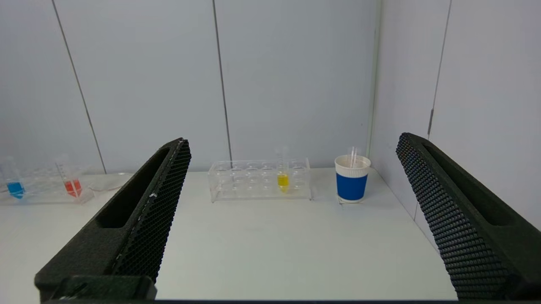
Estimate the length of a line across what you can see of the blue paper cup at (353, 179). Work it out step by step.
True size ≈ 6.4 cm
Edge pixels: (336, 179), (367, 179)
Size in the image = 367 - 336 = 31 px
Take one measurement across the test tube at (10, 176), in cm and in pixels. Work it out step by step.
True size ≈ 10.7 cm
Edge pixels: (3, 158), (20, 198)
Size in the image = √((20 - 3)² + (198 - 158)²) = 43 px
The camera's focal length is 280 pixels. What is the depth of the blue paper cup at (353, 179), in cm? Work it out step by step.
Distance from the camera = focal length · true size / size in the image = 280 · 6.4 / 31 = 57.8 cm
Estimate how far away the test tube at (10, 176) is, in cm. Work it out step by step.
Distance from the camera = focal length · true size / size in the image = 280 · 10.7 / 43 = 69.7 cm
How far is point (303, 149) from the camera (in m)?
0.80
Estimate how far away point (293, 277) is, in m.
0.43
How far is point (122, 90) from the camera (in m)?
0.75
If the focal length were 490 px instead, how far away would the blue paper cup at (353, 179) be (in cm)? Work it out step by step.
Distance from the camera = focal length · true size / size in the image = 490 · 6.4 / 31 = 101.2 cm
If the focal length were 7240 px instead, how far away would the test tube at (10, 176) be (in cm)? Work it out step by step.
Distance from the camera = focal length · true size / size in the image = 7240 · 10.7 / 43 = 1801.6 cm
